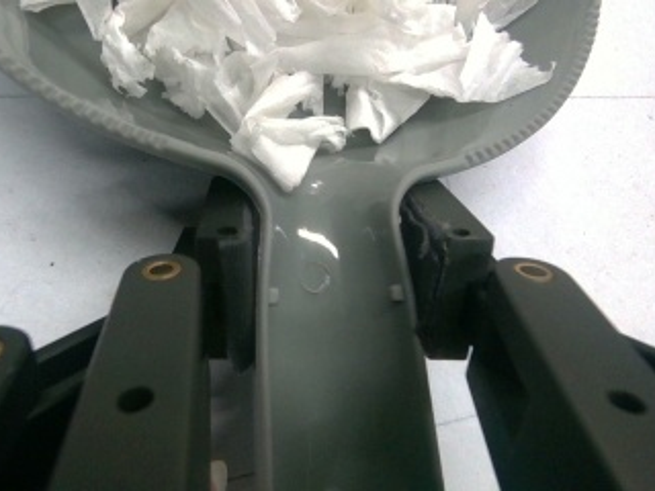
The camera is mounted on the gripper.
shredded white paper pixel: (310, 62)
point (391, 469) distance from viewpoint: 78 mm
